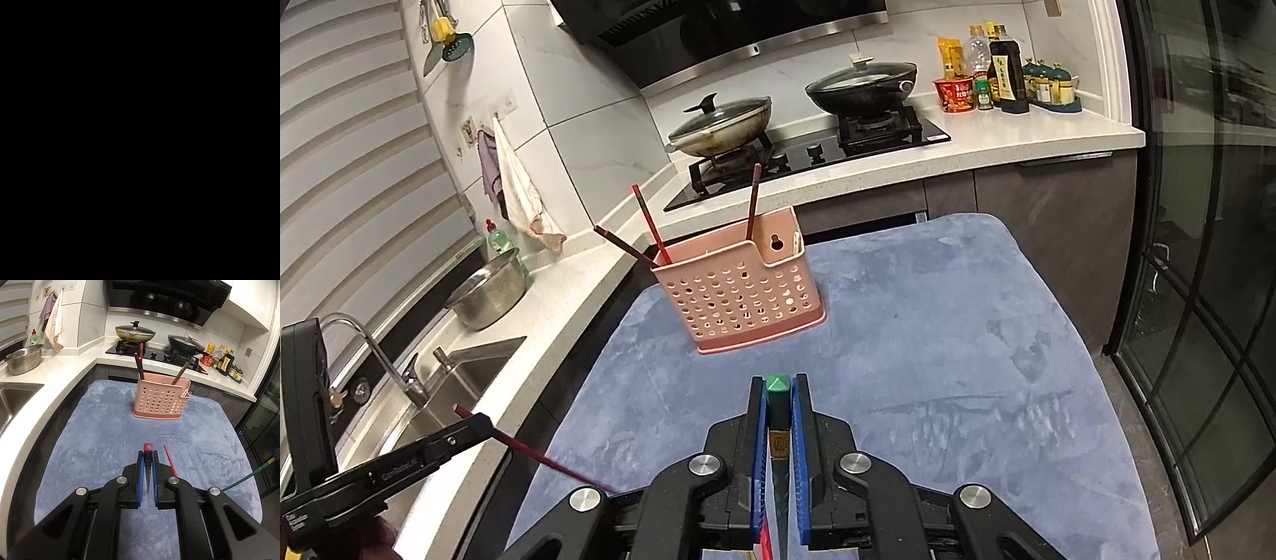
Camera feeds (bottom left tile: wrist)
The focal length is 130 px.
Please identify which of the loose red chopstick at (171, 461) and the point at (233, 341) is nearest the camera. the loose red chopstick at (171, 461)
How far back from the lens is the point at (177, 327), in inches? approximately 40.3 in
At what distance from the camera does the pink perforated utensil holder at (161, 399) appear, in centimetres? approximately 42.6 cm
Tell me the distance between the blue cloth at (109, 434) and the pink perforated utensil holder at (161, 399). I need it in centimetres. approximately 19.8 cm
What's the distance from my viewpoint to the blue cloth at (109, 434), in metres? approximately 0.397 m
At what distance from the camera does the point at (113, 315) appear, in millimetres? approximately 969 mm
